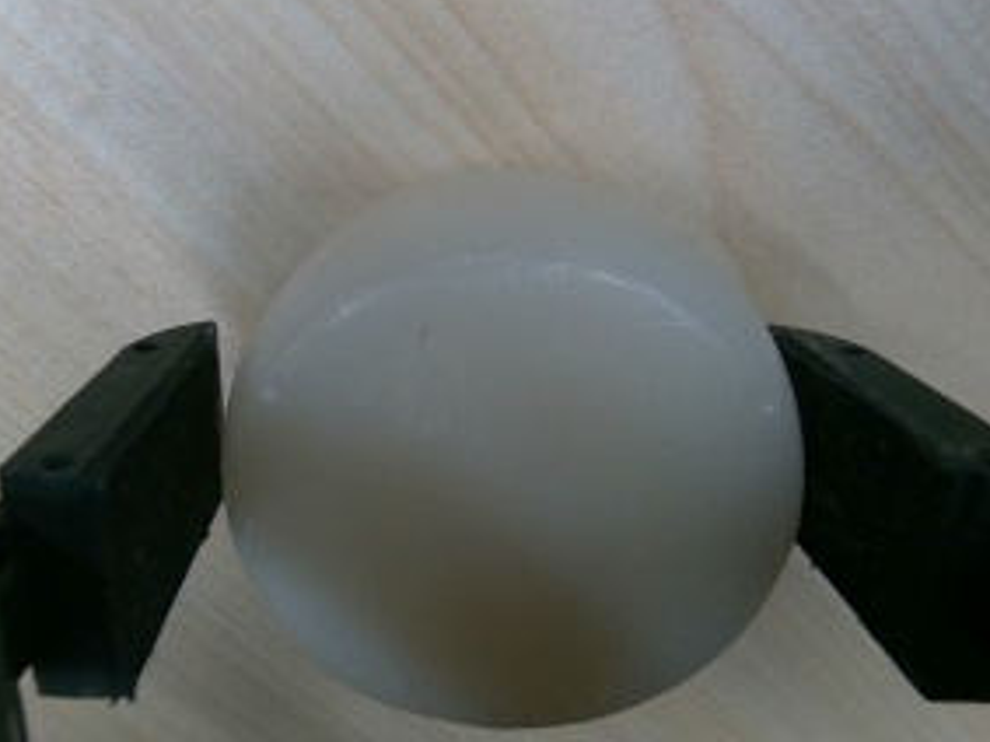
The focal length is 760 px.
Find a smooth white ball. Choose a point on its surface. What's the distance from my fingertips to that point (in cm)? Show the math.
Where the fingertips would meet: pixel (481, 380), depth ≈ 11.2 cm
Smooth white ball: pixel (512, 463), depth ≈ 7.4 cm
Forward = object depth - fingertip depth = 7.4 - 11.2 = -3.8 cm
Right of the fingertips ≈ 0.0 cm
Down from the fingertips ≈ 0.5 cm
Total distance = √(forward² + right² + down²) = √((-3.8)² + 0.0² + 0.5²) = 3.8 cm
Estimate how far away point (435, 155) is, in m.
0.104
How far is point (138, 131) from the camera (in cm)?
10.4
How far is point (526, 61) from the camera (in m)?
0.099
